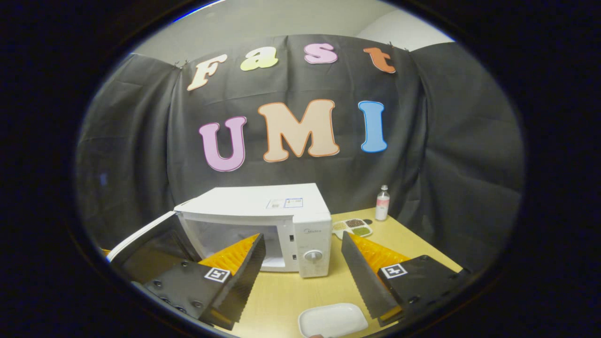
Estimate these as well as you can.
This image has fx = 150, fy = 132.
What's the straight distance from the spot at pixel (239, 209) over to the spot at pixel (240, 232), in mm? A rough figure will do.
approximately 256 mm
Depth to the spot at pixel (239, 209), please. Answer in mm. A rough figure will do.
approximately 347 mm
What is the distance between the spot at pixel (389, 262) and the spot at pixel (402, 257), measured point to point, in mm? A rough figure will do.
approximately 12 mm
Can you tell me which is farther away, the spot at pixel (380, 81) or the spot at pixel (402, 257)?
the spot at pixel (380, 81)
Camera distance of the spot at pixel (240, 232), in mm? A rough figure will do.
approximately 521 mm
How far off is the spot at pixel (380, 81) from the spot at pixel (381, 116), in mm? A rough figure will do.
approximately 259 mm
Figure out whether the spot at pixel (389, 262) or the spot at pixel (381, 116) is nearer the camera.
the spot at pixel (389, 262)
